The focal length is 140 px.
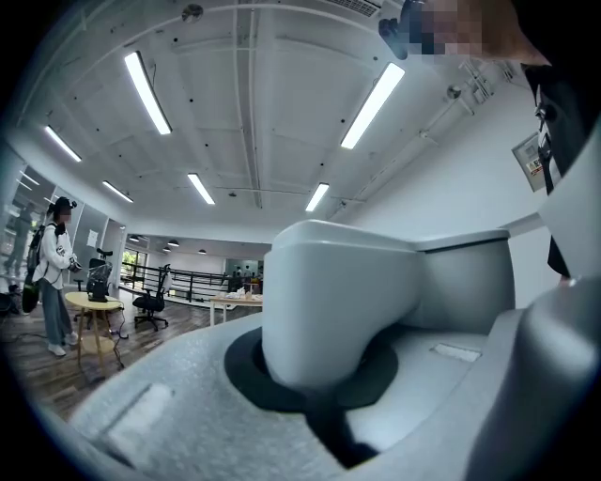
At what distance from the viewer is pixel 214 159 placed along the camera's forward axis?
8.269 feet

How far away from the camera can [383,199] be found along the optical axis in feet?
8.984

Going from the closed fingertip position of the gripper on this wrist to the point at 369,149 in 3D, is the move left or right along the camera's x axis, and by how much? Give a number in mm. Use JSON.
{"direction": "right", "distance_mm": 1146}

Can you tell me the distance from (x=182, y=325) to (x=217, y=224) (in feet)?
9.719

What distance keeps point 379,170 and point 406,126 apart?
1061 millimetres

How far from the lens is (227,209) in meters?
4.163

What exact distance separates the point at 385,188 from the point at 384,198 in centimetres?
22.5

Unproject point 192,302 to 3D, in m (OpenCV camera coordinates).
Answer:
(-3.188, 1.873, 3.302)

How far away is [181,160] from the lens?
7.791 feet

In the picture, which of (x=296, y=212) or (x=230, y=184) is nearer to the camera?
(x=230, y=184)

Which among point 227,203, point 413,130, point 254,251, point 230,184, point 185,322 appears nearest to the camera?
point 413,130

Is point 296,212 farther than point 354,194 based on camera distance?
Yes

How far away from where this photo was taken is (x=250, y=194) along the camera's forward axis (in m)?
3.779

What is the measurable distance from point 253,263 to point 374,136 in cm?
517.3

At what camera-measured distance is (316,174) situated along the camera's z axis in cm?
291.8

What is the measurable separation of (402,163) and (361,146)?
33.43 inches

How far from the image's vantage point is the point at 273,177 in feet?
10.104

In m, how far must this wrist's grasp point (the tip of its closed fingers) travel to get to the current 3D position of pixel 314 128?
2.484

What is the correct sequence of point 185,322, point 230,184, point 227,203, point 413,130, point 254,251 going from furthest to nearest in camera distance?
point 254,251 → point 227,203 → point 230,184 → point 185,322 → point 413,130

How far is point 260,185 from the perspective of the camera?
10.751ft

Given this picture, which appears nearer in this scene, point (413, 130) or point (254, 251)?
point (413, 130)

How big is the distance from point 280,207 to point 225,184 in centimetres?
170.6

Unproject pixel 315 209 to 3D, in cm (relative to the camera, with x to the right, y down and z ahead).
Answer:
(43.1, -89.3, 437.7)

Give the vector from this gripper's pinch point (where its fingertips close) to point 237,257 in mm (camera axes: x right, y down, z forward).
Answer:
(-2499, 728, 5024)

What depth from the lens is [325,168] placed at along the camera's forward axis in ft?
8.740

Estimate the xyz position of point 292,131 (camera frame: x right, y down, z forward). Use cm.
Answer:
(-15.5, -168.5, 196.0)

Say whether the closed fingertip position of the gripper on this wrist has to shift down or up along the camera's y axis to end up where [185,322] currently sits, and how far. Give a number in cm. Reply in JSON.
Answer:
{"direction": "down", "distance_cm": 156.2}
